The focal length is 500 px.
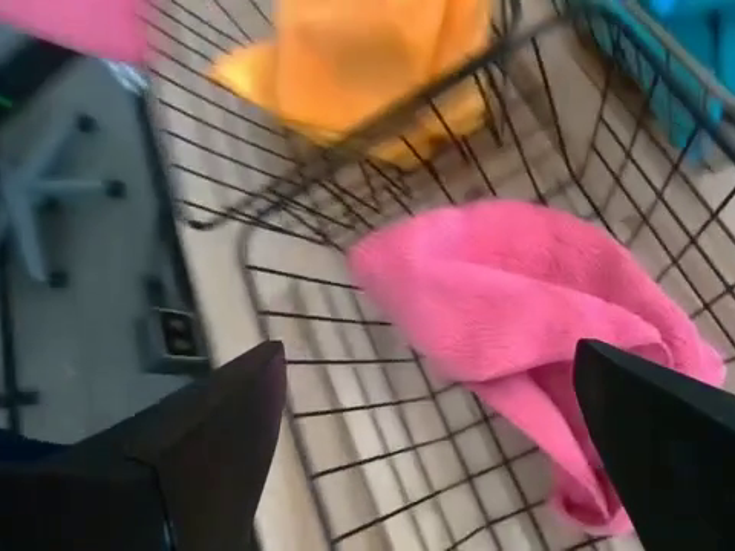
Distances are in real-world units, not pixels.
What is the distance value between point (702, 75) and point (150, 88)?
1.704 ft

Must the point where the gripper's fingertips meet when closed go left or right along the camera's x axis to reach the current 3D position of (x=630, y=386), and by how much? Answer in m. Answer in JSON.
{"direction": "right", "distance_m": 0.031}

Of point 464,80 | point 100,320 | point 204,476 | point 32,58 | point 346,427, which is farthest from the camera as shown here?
point 100,320

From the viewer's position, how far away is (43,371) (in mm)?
1794

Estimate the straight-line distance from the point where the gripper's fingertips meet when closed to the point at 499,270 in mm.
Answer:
178

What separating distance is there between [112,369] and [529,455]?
64.78 inches

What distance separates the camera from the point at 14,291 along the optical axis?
77.16 inches

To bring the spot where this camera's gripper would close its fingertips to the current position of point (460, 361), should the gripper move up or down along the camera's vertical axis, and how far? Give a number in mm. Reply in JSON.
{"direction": "down", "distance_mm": 30}

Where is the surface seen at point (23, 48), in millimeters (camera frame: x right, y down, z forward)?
(-461, -305, 678)

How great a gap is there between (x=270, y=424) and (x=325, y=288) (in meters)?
0.303

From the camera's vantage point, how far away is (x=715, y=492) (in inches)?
2.56

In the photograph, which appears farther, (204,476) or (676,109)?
(676,109)

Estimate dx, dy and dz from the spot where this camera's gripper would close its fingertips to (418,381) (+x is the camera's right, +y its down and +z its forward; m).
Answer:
(0.022, 0.055, 0.239)

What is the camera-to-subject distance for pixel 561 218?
0.993 ft

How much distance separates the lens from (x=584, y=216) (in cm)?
32.4

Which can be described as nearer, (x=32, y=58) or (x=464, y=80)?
(x=464, y=80)

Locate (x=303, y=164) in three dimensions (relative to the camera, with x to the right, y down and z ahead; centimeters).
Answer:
(-5.5, -9.6, 43.3)

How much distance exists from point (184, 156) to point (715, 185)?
1.475 ft

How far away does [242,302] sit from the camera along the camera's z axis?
43.0 centimetres

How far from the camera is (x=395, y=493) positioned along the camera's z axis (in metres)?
0.336

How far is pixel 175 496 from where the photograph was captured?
0.207 ft

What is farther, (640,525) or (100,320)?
(100,320)

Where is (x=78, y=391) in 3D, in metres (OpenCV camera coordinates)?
(-0.969, 0.388, 1.691)

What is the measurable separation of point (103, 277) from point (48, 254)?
34.0 centimetres

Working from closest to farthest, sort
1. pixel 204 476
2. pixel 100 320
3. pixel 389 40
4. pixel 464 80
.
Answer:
pixel 204 476
pixel 464 80
pixel 389 40
pixel 100 320

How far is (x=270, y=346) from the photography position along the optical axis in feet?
0.335

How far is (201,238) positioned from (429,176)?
0.225 m
